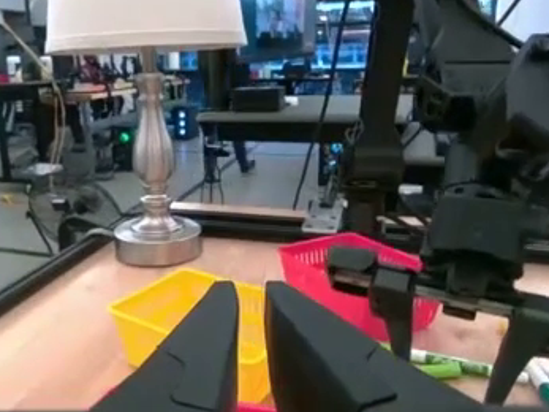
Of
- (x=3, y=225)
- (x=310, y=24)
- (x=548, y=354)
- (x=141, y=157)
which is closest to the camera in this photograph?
(x=548, y=354)

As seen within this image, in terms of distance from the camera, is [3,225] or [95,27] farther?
[3,225]

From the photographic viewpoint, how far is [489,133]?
34.6cm

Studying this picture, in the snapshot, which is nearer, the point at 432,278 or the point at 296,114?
the point at 432,278

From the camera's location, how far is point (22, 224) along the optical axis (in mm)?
3327

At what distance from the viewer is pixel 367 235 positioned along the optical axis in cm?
75.4

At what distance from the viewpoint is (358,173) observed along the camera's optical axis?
723 mm

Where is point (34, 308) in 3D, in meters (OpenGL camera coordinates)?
(-0.274, -0.117, -0.550)

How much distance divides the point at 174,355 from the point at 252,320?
16.63 inches

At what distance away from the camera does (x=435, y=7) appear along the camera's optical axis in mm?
463

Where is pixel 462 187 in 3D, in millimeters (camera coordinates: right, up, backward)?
(121, 12, -356)

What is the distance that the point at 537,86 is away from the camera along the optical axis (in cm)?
32.4

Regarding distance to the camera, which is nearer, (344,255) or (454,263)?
(454,263)

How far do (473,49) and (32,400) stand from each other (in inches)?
17.98

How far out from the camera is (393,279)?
1.174ft

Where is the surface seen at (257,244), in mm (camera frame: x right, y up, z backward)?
(-28, -59, -780)

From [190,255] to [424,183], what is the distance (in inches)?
20.36

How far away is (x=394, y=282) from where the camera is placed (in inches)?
14.04

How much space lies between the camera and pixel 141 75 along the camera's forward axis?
0.671 meters

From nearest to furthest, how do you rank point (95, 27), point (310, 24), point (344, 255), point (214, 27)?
1. point (344, 255)
2. point (95, 27)
3. point (214, 27)
4. point (310, 24)

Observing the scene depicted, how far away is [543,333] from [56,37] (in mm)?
567

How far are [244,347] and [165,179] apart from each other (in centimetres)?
30.5
